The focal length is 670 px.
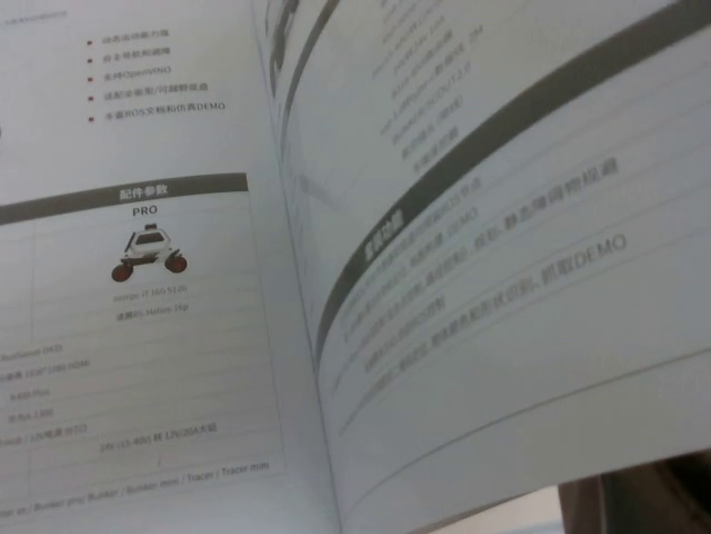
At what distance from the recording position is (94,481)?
233 mm

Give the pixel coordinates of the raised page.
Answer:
(499, 277)

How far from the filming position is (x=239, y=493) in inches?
9.69

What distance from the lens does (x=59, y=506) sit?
23.0 centimetres

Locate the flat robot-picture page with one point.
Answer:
(144, 256)

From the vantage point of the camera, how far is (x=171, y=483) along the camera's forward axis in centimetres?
24.0

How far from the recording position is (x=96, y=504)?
0.232 meters

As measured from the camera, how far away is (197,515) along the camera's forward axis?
243 millimetres
